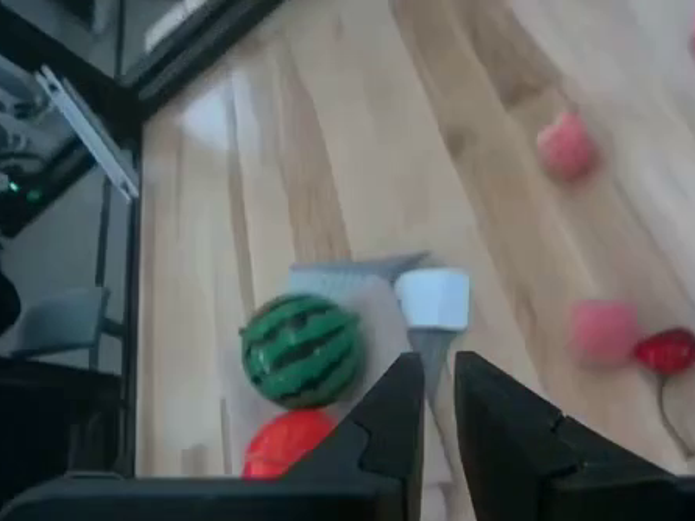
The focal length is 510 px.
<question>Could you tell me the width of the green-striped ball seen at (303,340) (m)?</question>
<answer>approximately 0.061 m</answer>
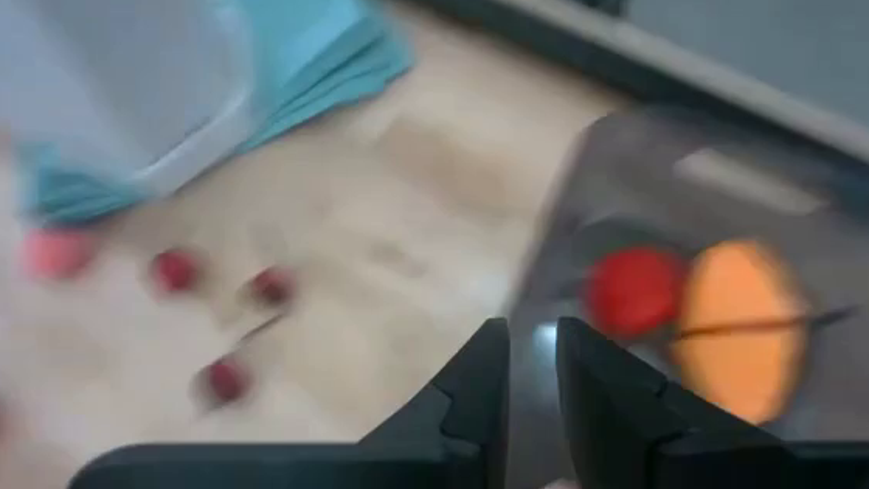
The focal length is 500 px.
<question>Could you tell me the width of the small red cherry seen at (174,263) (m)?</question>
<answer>approximately 0.022 m</answer>
